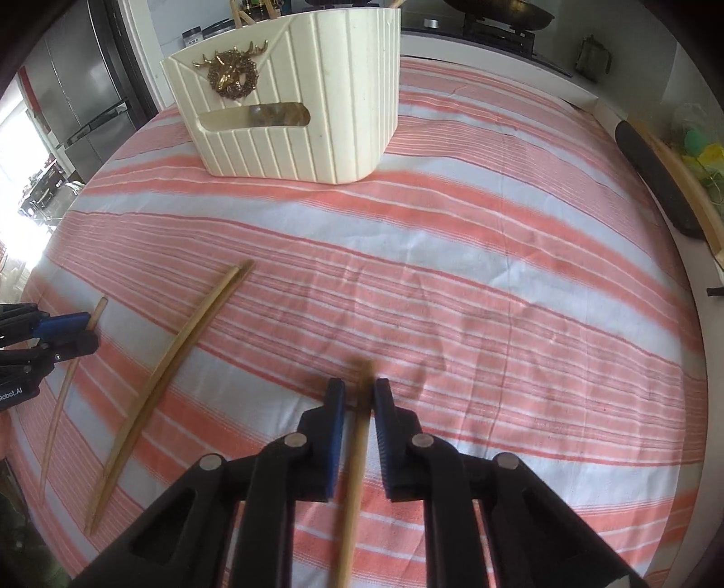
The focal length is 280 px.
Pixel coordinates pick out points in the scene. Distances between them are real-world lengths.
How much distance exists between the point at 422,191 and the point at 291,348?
134 millimetres

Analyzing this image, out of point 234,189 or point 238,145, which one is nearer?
point 238,145

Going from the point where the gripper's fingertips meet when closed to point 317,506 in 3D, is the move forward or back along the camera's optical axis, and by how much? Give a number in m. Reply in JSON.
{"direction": "back", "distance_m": 0.026}

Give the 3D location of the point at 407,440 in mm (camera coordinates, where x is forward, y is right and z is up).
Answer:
(73, 15, -37)

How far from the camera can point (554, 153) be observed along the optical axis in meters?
0.202

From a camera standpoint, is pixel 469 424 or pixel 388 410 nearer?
pixel 388 410

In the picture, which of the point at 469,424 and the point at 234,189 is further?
the point at 234,189

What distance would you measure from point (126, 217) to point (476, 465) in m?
0.326

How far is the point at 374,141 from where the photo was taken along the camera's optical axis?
0.170m

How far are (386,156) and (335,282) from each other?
12.3 cm

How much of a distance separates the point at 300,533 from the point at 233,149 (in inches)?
9.74

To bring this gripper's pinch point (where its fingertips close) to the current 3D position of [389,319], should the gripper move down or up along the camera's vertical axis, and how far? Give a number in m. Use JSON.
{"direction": "up", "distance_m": 0.033}

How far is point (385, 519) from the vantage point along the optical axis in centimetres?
9.9

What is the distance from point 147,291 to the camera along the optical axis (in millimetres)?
154

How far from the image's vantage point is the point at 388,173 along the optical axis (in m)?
0.185

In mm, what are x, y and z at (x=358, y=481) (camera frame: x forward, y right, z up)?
(107, 1, -75)

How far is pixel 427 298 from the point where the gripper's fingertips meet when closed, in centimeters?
5.9

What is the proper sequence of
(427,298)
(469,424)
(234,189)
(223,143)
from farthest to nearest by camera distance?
1. (234,189)
2. (223,143)
3. (427,298)
4. (469,424)

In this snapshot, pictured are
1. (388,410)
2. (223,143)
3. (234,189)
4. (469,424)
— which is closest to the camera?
(388,410)

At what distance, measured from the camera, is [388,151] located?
198 millimetres

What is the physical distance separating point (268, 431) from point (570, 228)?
0.243 meters

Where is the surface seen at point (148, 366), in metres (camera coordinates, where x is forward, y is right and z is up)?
(0.132, -0.127, -0.033)

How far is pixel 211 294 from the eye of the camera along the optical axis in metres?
0.148

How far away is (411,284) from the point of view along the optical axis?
0.482 feet

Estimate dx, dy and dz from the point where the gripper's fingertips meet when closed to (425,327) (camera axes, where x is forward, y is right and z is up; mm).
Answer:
(8, 33, 29)

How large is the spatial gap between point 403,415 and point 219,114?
0.713 ft

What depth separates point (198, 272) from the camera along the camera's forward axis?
0.516ft
